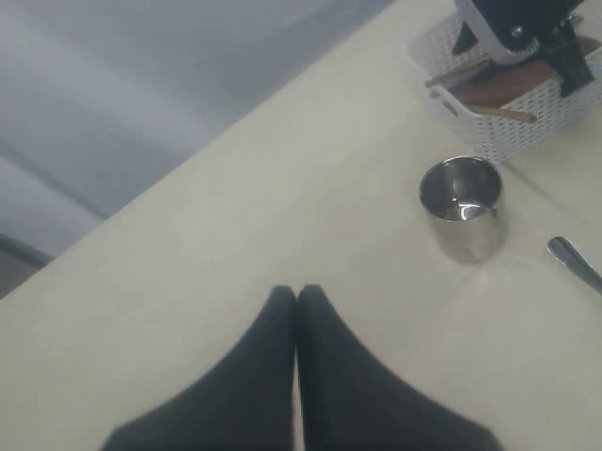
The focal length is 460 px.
Prompt: Looking at this photo, what's the depth of point [230, 302]? Round it. Use a full sentence.
Response: Looking through the camera, point [230, 302] is about 16 inches away.

Prompt: Estimate the distance from the camera to point [97, 298]. Round it. Use a full sentence.
Response: From the lens, point [97, 298] is about 16 inches away.

Prompt: For this image, determine the depth of point [203, 86]. Round it. Use a full sentence.
Response: Point [203, 86] lies at roughly 26 inches from the camera.

Prompt: I'm wondering how far point [203, 86] is from point [230, 302]. Round it. Use a full sentence.
Response: The actual distance between point [230, 302] and point [203, 86] is close to 14 inches.

Prompt: Measured from the camera, is point [429, 389] farther than point [53, 289]? (Y/N)
Response: N

Prompt: what depth is point [241, 304] at
Round it. Use a full sentence.
Response: The estimated depth of point [241, 304] from the camera is 15 inches.

